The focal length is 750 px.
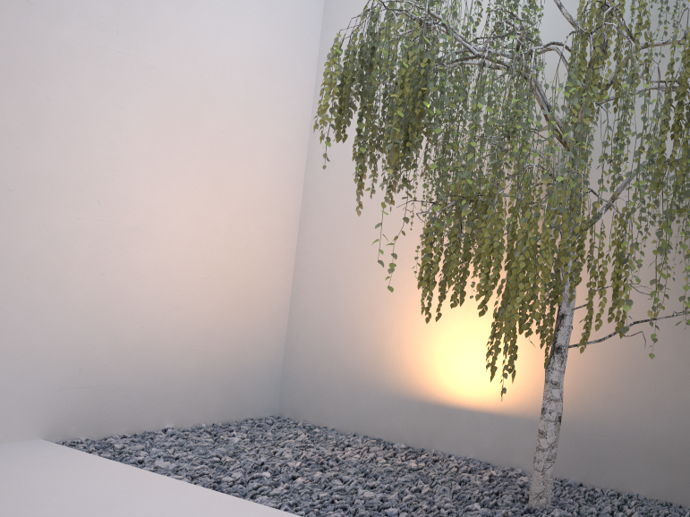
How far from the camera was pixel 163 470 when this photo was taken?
390 cm

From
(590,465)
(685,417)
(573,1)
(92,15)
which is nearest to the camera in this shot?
(685,417)

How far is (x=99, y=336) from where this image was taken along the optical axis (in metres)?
4.55

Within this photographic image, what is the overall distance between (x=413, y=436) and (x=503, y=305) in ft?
7.31

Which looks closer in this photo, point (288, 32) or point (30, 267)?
point (30, 267)

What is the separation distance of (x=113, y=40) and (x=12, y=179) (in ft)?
2.88

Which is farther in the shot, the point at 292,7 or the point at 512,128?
the point at 292,7

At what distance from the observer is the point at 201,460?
412 cm

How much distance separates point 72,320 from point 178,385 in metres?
0.74

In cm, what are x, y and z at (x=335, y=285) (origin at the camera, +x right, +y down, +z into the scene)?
(-6, 18, 518)

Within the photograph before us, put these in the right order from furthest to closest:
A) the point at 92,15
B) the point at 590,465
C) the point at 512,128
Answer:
the point at 92,15, the point at 590,465, the point at 512,128

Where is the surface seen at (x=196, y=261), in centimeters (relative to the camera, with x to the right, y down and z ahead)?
(-83, 3, 493)

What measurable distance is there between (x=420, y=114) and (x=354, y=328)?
7.94 ft

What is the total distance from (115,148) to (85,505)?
6.59 ft

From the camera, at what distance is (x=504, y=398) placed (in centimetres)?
421

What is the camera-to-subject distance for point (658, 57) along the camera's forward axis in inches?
148

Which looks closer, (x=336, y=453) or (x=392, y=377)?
(x=336, y=453)

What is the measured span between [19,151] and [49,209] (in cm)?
30

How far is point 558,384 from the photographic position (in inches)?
133

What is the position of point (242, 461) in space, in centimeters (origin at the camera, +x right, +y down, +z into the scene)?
(-49, 105, 415)

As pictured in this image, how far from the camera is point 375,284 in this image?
16.2 feet

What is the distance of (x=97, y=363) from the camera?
14.9 ft

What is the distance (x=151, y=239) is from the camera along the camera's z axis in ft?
15.5
